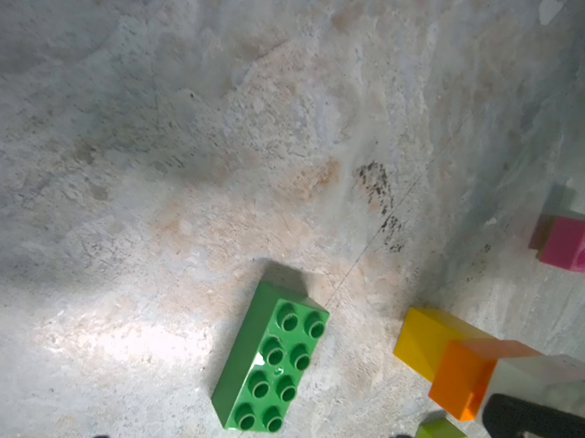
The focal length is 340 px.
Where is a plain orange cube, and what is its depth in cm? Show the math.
Pixel: (462, 378)
Endpoints: (437, 403), (502, 340)
Size in the image = √((502 − 437)² + (403 − 340)²) = 91 px
Actual size ≈ 4.7 cm
Depth = focal length × actual size / size in the image = 340 × 4.7 / 91 = 17.6 cm
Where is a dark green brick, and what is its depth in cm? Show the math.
Pixel: (285, 320)
Endpoints: (240, 429), (297, 294)
Size in the image = √((297 − 240)² + (429 − 294)²) = 147 px
Actual size ≈ 6.5 cm
Depth = focal length × actual size / size in the image = 340 × 6.5 / 147 = 15.0 cm
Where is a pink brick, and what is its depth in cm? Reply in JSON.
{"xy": [578, 239], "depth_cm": 22.6}
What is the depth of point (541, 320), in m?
0.295
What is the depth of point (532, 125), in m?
0.214
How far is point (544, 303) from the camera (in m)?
0.288
